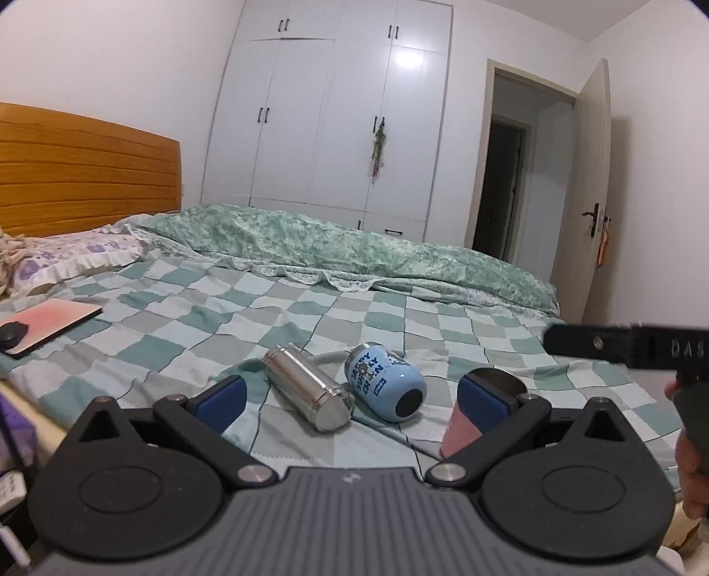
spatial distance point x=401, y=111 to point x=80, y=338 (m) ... 2.31
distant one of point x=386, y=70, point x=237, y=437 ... point x=386, y=70
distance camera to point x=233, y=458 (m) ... 0.07
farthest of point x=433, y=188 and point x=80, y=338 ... point x=433, y=188
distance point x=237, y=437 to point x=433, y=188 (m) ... 2.19
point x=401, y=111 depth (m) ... 2.09
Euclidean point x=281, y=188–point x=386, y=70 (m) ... 1.19
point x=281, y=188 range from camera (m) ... 2.29
